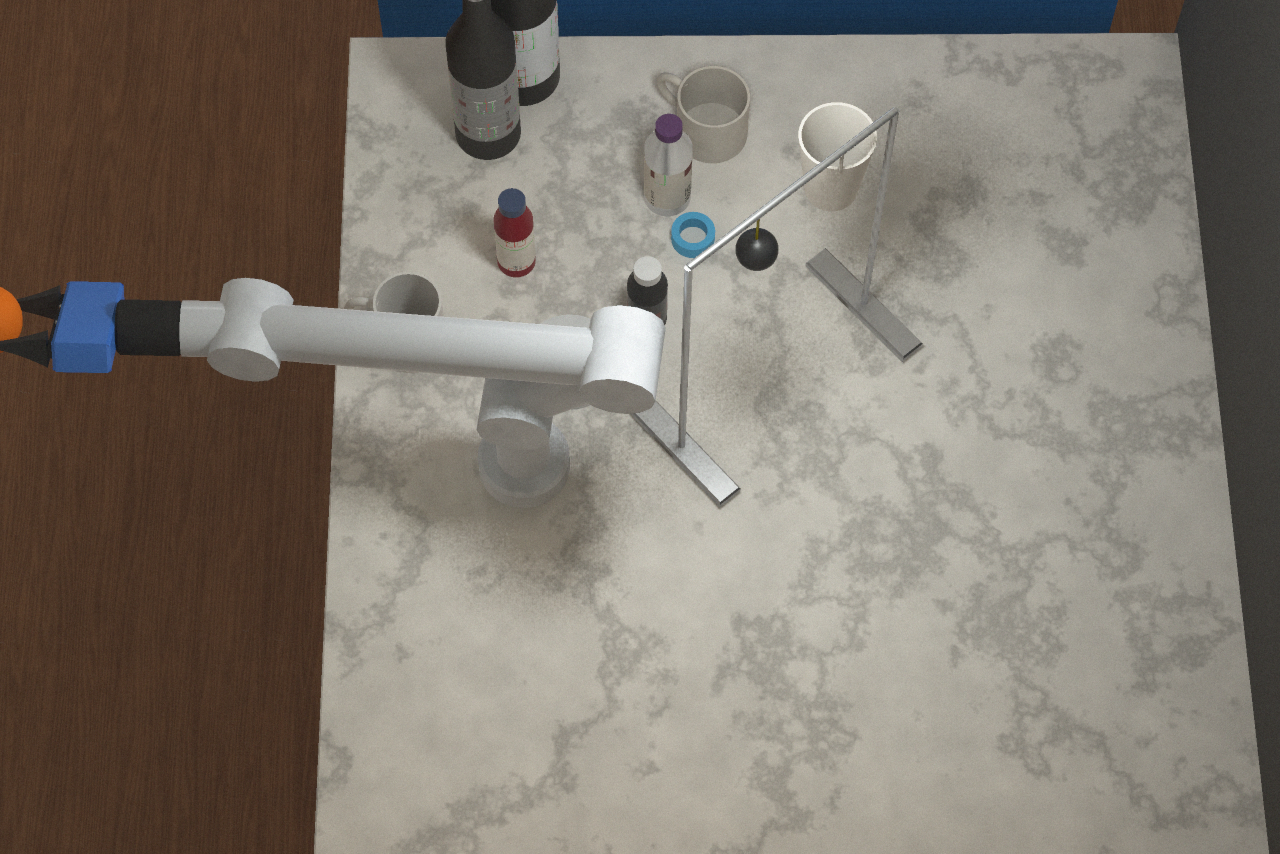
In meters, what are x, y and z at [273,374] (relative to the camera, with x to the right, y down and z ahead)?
(-0.380, -0.054, 2.823)

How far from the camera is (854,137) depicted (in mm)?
2662

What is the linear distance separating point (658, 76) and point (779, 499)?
0.524 meters

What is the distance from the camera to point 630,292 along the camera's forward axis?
296.6cm

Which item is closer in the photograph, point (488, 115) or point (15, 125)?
point (488, 115)

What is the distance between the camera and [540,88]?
3140mm

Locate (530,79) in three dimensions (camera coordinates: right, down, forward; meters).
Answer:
(-0.125, -0.397, 3.114)

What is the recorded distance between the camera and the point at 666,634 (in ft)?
9.449

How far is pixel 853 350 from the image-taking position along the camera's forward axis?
3026 mm

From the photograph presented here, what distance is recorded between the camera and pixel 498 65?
116.74 inches

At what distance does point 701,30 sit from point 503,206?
896 millimetres

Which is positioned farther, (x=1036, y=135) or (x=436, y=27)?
(x=436, y=27)

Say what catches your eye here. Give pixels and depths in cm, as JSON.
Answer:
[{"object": "bottle", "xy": [668, 167], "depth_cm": 300.3}, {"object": "mug", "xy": [711, 111], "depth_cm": 315.5}]

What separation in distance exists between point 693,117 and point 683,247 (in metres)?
0.182

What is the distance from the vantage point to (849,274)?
3.054 metres

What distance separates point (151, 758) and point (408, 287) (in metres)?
1.005

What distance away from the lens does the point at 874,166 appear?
3128mm

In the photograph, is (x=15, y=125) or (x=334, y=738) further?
(x=15, y=125)
